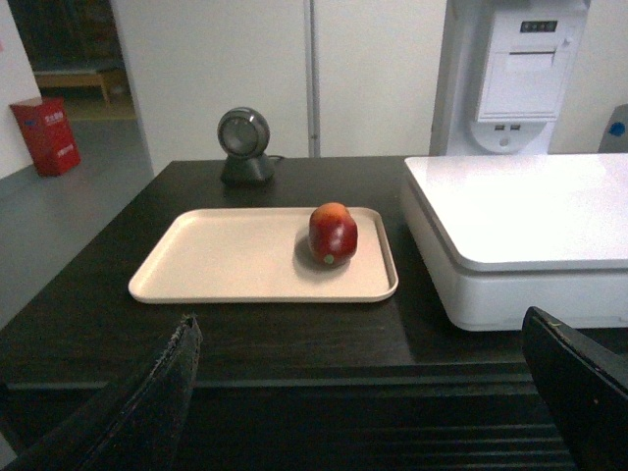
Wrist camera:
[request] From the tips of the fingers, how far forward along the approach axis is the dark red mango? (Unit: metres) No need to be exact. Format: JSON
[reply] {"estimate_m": 0.32}
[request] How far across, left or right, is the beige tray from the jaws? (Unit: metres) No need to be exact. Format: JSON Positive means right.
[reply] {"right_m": -0.13}
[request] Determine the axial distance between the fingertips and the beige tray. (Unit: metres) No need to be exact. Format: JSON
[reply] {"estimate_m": 0.33}
